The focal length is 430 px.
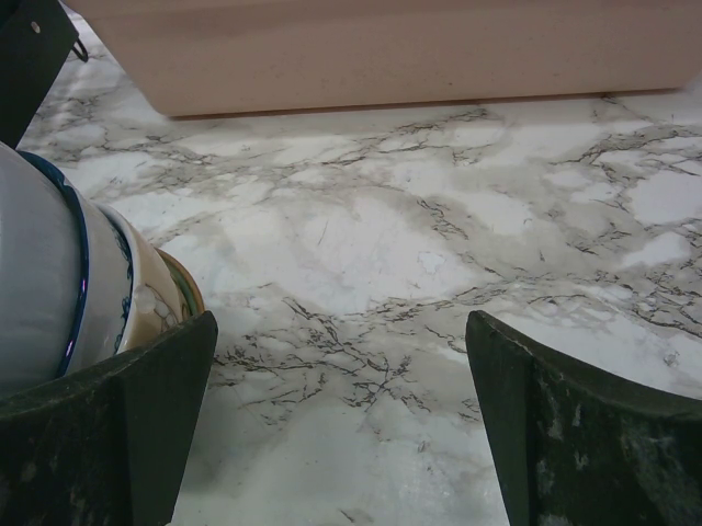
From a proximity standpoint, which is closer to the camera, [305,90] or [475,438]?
[475,438]

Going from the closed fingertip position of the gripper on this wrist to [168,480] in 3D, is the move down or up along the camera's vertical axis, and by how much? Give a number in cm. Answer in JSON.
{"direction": "down", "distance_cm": 3.8}

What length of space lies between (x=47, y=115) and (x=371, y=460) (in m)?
0.396

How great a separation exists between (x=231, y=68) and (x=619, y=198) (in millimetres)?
264

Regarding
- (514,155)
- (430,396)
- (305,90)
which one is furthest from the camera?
(305,90)

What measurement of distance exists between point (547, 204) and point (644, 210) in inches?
2.13

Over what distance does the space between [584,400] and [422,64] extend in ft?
0.863

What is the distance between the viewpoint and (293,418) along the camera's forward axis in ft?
0.682

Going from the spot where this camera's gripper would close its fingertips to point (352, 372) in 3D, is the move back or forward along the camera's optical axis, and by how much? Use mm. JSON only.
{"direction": "forward", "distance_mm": 68}

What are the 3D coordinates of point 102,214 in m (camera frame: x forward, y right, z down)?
(0.141, -0.084, -0.017)

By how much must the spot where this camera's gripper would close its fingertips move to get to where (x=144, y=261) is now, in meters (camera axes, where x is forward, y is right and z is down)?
(-0.003, -0.066, -0.021)

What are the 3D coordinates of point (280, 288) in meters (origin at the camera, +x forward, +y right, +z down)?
(0.249, -0.043, 0.013)

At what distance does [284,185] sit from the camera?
0.962 feet

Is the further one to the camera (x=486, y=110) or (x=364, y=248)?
(x=486, y=110)

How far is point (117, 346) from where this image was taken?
0.125m

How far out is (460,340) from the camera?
8.67 inches

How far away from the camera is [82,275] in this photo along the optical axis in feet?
0.383

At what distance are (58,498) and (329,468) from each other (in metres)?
0.138

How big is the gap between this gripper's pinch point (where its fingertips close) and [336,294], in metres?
0.094

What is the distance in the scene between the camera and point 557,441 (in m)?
0.081

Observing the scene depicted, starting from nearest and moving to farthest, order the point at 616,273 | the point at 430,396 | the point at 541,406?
the point at 541,406
the point at 430,396
the point at 616,273

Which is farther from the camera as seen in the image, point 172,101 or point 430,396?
point 172,101

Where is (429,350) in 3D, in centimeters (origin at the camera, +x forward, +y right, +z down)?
(21.9, 3.8, 4.3)

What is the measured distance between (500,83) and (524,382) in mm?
259

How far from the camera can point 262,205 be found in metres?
0.286

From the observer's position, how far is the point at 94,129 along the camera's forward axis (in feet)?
1.156

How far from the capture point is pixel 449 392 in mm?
206
